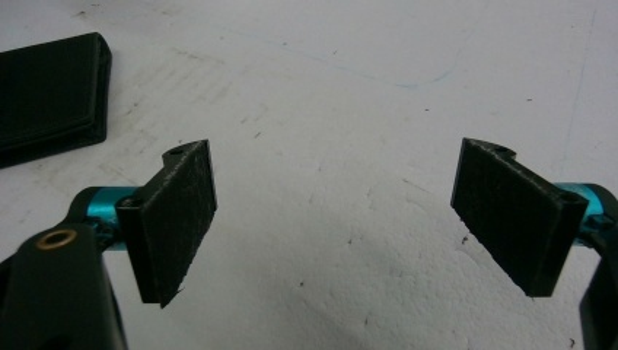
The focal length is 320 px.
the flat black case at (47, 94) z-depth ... 18.4 centimeters
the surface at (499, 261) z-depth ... 8.7 centimeters
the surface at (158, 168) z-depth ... 17.0 centimeters
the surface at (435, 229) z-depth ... 14.2 centimeters
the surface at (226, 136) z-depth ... 18.0 centimeters
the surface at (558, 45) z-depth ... 21.1 centimeters
